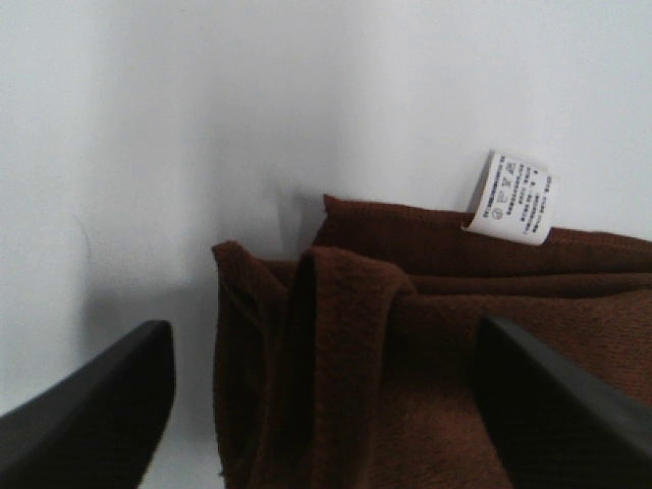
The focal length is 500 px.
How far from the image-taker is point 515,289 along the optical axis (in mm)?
168

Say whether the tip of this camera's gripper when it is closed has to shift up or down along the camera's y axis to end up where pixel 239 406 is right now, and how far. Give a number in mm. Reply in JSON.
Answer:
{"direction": "down", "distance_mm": 22}

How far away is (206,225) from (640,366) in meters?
0.134

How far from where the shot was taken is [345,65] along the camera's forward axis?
0.169m

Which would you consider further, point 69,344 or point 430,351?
point 69,344

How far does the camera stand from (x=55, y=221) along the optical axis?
0.148 meters

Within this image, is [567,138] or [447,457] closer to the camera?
[447,457]

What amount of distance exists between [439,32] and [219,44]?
0.076m

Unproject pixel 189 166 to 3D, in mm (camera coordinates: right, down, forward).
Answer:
(-42, -17, 156)

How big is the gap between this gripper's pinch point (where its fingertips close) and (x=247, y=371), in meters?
0.038

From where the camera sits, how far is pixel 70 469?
74 mm

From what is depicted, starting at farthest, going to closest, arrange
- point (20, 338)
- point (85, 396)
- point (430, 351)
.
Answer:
point (20, 338)
point (430, 351)
point (85, 396)

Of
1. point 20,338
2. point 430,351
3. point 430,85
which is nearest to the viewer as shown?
point 430,351

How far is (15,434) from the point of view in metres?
0.072

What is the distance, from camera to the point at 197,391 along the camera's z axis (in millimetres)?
155

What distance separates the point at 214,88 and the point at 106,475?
11.2cm

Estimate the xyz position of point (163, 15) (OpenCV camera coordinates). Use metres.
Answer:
(-0.049, -0.064, 0.156)

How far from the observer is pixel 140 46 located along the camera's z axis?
154mm

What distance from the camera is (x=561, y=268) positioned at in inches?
7.09

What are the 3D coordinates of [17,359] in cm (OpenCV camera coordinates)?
(-8.7, 3.9, 14.4)

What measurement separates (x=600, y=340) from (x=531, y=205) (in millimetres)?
54

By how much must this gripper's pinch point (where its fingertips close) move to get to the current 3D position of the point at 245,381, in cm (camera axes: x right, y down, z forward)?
(-2.3, 1.5, 2.8)

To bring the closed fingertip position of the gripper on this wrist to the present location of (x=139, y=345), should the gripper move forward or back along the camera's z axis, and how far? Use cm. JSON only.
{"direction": "back", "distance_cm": 2.0}

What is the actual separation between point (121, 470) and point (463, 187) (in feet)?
0.438

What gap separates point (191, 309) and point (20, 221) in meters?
0.054

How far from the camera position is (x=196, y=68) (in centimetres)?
15.8

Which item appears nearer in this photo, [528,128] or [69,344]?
[69,344]
